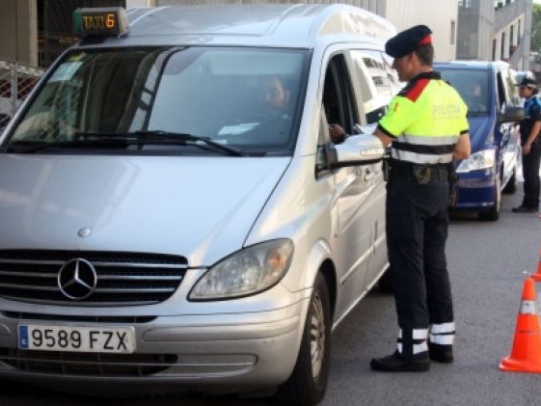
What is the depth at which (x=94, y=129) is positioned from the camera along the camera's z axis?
18.7 ft

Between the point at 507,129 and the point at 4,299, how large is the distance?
1075 centimetres

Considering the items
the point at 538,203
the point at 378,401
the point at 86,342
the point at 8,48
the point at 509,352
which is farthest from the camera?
the point at 8,48

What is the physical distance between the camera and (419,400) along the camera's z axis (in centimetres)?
548

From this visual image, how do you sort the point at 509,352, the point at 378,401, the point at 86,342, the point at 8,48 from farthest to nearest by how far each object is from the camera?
the point at 8,48
the point at 509,352
the point at 378,401
the point at 86,342

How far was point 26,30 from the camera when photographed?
2097 cm

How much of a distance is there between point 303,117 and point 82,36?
5.76 ft

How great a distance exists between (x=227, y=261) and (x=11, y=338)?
102cm

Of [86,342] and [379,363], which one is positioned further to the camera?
[379,363]

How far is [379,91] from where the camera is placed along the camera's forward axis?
7.36 metres

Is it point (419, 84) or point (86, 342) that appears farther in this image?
point (419, 84)

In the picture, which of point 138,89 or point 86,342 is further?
point 138,89

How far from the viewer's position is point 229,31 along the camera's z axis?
6207mm

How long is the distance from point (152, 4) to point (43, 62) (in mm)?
5659

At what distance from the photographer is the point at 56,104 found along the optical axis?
19.6 ft

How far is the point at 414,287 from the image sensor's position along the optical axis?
5942 mm

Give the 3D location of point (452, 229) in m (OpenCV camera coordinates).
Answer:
(2.14, 0.31, 12.45)

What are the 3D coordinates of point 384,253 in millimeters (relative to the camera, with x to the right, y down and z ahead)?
(795, 350, 7384)

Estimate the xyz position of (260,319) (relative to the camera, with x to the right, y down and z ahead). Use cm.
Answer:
(-4, 51, 457)

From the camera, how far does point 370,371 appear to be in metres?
6.02

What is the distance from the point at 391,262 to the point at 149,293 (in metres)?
1.90

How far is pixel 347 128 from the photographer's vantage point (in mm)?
6366

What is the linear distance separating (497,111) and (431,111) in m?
7.75
